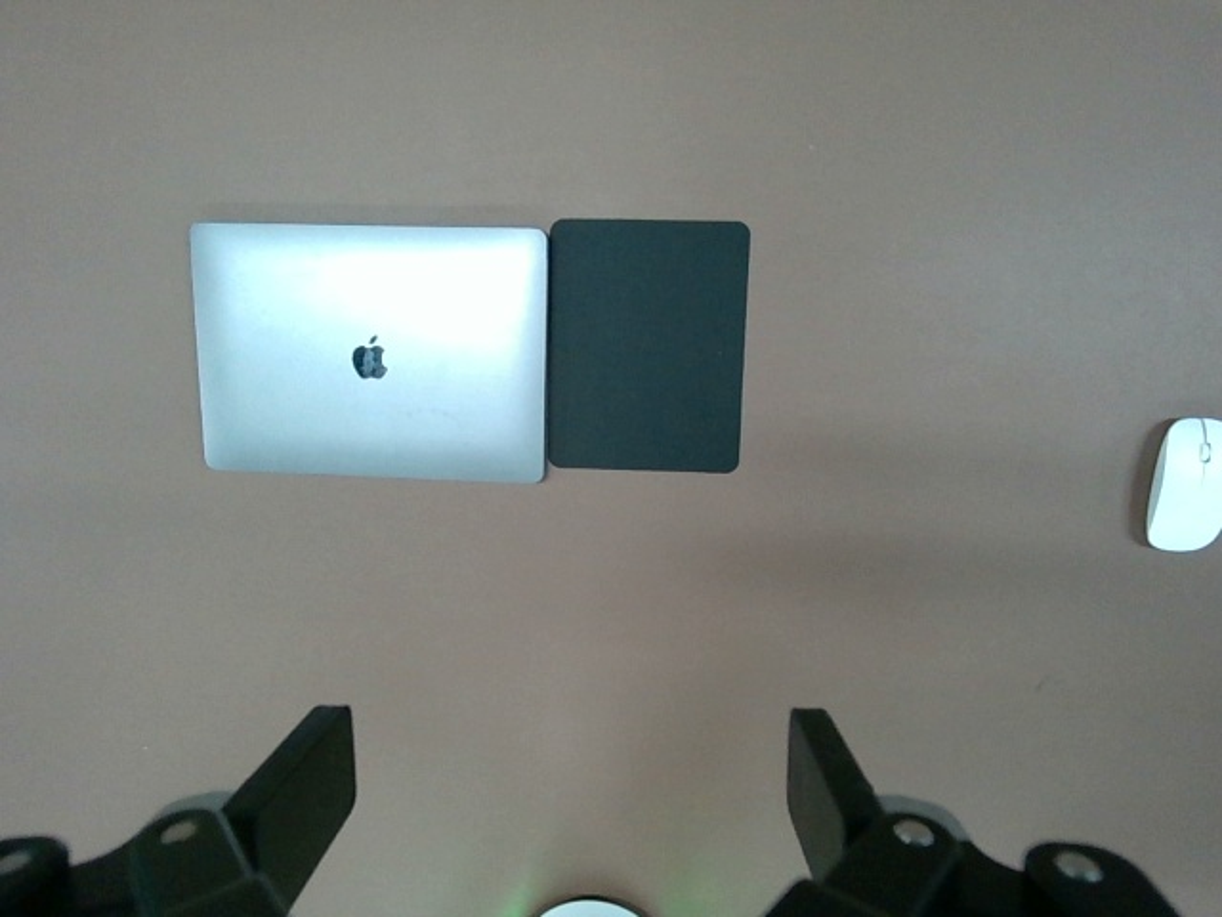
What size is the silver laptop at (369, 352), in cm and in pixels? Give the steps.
Physical size ≈ 30.2 cm
Opposite edges: (199, 350), (545, 355)
Size in pixels = √((545 − 199)² + (355 − 350)²) = 346 px
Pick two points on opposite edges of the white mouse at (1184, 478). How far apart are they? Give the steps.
Physical size ≈ 11.1 cm
Opposite edges: (1184, 419), (1184, 551)
Size in pixels = 551 − 419 = 132 px
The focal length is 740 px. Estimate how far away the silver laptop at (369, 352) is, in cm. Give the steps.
Distance = focal length × physical size ÷ size in pixels = 740 × 30.2 ÷ 346 = 64.6 cm
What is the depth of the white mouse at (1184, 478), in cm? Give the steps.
Distance = focal length × physical size ÷ size in pixels = 740 × 11.1 ÷ 132 = 62.2 cm
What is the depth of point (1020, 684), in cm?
66.0
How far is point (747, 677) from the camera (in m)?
0.671
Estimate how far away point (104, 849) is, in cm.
73.7
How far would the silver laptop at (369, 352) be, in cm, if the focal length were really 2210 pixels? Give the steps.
Distance = focal length × physical size ÷ size in pixels = 2210 × 30.2 ÷ 346 = 192.9 cm
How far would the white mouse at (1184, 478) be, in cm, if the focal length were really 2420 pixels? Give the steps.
Distance = focal length × physical size ÷ size in pixels = 2420 × 11.1 ÷ 132 = 203.5 cm
